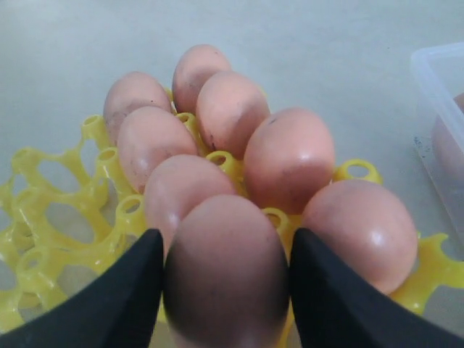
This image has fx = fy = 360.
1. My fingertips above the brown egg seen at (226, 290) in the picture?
Yes.
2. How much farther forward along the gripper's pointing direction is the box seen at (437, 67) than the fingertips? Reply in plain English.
In the pointing direction, the distance still to close between the jaws and the box is 4.6 inches.
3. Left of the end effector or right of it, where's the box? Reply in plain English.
In the photo, the box is found to the right of the gripper.
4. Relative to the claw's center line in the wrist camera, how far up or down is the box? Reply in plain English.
The gripper's vertical error to the box, expressed in its own frame, is 1.9 inches up.
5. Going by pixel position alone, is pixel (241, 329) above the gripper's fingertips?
No.
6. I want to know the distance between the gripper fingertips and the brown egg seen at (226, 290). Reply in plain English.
Distance from the fingertips to the brown egg seen at (226, 290): 1.0 inches.
